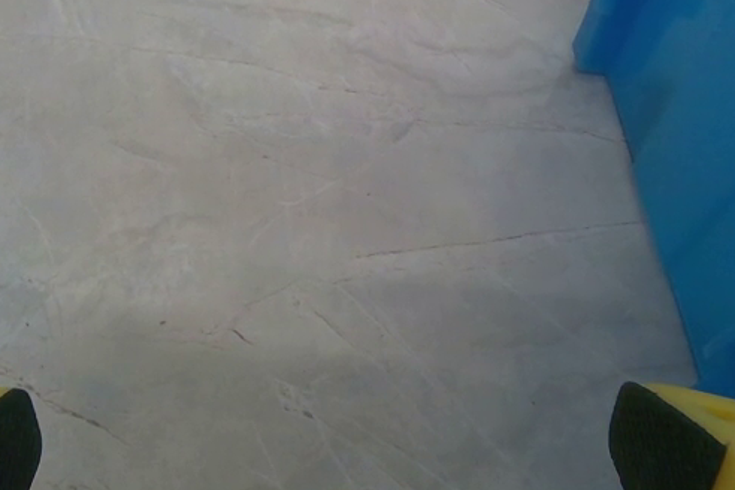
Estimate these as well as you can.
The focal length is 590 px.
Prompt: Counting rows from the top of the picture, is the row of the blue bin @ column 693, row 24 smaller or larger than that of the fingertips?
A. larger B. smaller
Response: B.

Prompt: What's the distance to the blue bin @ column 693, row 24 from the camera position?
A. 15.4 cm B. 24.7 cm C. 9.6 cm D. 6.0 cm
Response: A.

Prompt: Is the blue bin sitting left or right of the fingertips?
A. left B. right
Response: B.

